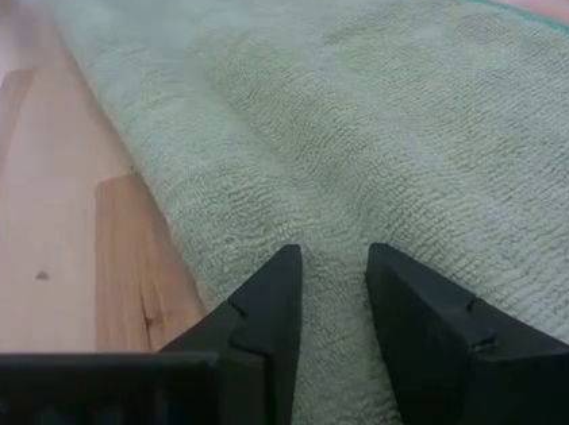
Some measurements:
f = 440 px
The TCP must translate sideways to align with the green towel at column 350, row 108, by 1 centimeter right.
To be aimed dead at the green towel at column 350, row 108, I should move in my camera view up.
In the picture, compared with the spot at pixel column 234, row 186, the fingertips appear lower.
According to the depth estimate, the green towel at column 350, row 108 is 15 centimeters from the camera.
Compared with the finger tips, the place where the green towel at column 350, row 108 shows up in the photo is higher.
